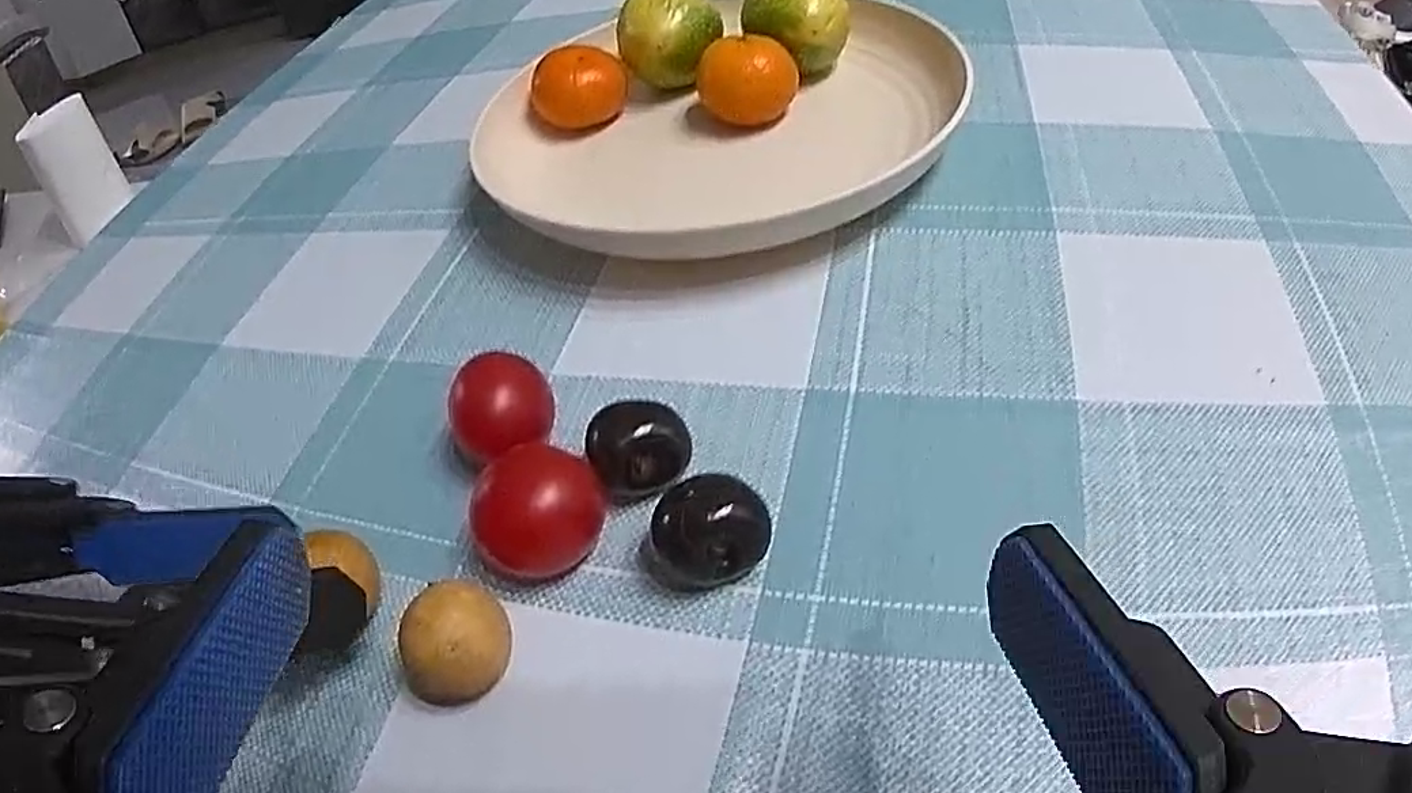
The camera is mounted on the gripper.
If this photo were converted to a disparity image with closer points shown lighter, which would be lighter, the red tomato located at (537, 513) or the white paper roll?
the red tomato
Drawing a vertical divider line midway between the white paper roll and the red tomato located at (537, 513), which side of it is the white paper roll on, right or left?
left
A rangefinder aimed at the white paper roll accidentally measured the red tomato located at (537, 513) instead. Is the resulting reading for the white paper roll too high or too low?
too low
As the camera sees it, on which side, left or right, is the red tomato located at (537, 513) free to be touched without a sideways swipe also catching the white paper roll?
right
